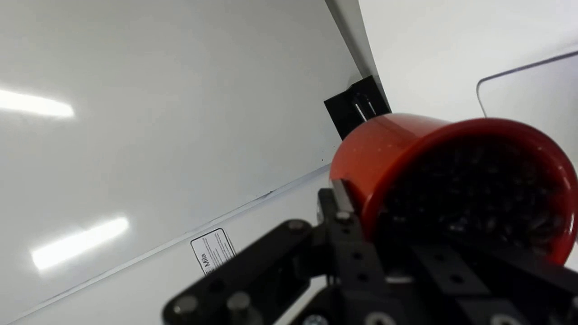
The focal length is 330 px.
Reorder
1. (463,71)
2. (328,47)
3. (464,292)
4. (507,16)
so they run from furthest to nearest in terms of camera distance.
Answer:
1. (328,47)
2. (463,71)
3. (507,16)
4. (464,292)

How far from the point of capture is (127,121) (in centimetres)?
118.3

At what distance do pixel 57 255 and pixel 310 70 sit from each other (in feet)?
3.92

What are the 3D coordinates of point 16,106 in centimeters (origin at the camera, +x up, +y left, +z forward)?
(19.4, 93.5, 114.0)

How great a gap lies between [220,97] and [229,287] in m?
1.15

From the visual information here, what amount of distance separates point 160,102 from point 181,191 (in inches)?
13.36

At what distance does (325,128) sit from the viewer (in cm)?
123.3

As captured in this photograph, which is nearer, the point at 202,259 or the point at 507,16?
the point at 507,16

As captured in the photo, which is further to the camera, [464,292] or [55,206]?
[55,206]

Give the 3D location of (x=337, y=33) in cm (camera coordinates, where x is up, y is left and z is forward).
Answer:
(44.6, -16.8, 114.4)

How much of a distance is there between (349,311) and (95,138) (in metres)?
1.32

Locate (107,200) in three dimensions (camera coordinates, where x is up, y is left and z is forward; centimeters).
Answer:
(-14.3, 68.2, 124.4)

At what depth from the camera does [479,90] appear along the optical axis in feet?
0.97

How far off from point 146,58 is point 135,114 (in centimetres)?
20.0

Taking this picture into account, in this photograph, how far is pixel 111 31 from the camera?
1.10 m

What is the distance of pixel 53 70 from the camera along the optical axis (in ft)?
3.66

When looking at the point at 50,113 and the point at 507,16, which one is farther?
the point at 50,113

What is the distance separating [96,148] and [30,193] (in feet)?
0.98

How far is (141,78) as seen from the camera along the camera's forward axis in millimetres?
1148

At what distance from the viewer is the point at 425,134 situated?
0.422 ft

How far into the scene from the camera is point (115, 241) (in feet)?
4.21

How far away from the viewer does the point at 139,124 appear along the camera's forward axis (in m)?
1.19

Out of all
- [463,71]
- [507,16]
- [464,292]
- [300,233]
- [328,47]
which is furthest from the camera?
[328,47]
